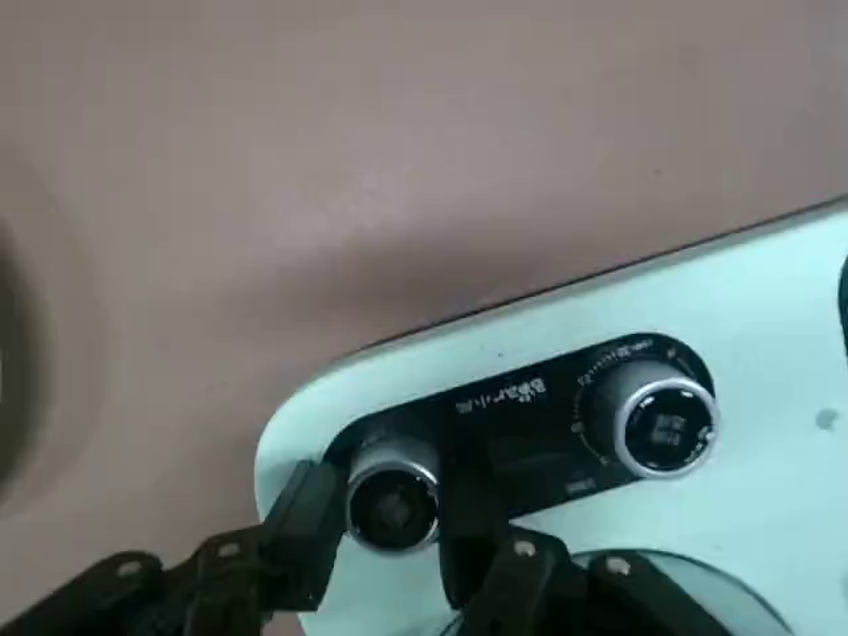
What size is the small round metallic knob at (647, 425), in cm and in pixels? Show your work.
Real span: about 3.1 cm
Endpoints: (620, 460), (687, 376)
Span in pixels = sqrt((687 - 620)^2 + (460 - 376)^2) = 107 px
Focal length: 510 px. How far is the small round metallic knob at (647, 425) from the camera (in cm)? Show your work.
Distance from the camera = focal length * real span / span in pixels = 510 * 3.1 / 107 = 14.8 cm
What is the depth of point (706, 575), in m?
0.179
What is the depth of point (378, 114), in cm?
20.6
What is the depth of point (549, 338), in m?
0.166
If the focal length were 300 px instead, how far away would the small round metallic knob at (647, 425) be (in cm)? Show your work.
Distance from the camera = focal length * real span / span in pixels = 300 * 3.1 / 107 = 8.7 cm
